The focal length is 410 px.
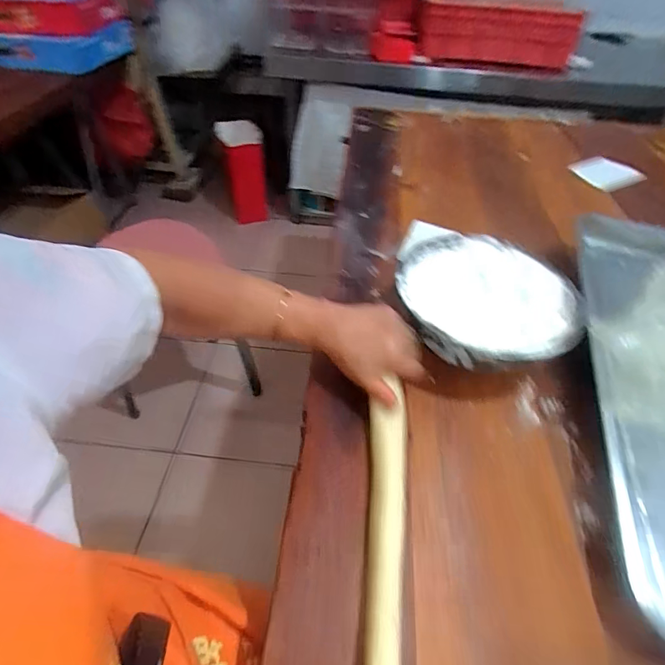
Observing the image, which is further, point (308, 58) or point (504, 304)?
point (308, 58)

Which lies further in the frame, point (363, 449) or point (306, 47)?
point (306, 47)

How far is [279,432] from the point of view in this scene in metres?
1.19

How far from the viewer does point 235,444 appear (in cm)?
118.3

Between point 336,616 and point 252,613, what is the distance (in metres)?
0.13

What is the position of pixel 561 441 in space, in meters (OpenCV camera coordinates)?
(0.259, 0.123, 0.463)

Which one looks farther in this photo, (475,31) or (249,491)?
(475,31)

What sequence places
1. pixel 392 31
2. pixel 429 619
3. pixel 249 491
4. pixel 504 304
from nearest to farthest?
pixel 429 619
pixel 504 304
pixel 249 491
pixel 392 31

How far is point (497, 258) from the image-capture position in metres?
0.57

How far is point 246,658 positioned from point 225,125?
2.03 m

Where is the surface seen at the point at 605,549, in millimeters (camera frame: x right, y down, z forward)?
(260, 207, 389)

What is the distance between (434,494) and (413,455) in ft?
0.14

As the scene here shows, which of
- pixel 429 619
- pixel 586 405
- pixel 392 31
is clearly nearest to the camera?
pixel 429 619

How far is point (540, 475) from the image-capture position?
1.413 ft

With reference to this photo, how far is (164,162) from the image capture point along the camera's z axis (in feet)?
6.89

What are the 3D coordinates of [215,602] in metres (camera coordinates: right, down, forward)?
(-0.116, 0.267, 0.403)

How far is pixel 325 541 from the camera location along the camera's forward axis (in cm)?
38.3

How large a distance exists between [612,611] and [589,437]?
0.17 m

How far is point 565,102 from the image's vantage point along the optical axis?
1380 millimetres

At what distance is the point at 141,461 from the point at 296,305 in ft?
3.01

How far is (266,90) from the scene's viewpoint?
178.6 centimetres

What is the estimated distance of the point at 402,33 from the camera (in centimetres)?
137.7

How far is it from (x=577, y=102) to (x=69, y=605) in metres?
1.76
